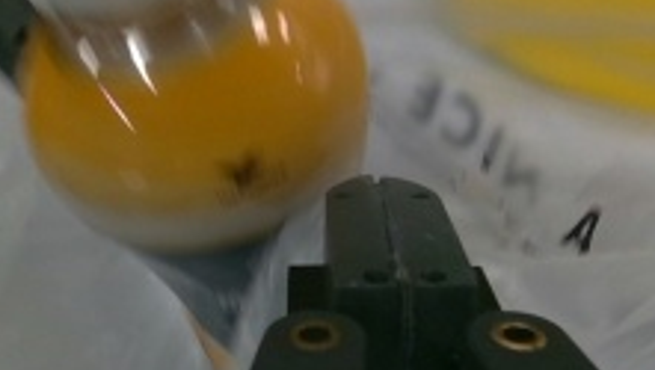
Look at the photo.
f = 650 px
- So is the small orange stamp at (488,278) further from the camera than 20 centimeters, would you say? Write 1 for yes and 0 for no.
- Small orange stamp not found
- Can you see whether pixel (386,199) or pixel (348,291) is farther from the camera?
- Pixel (386,199)
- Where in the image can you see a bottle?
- (188,116)
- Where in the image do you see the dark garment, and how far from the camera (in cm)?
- Dark garment not visible
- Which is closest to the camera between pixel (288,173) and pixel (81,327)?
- Pixel (288,173)
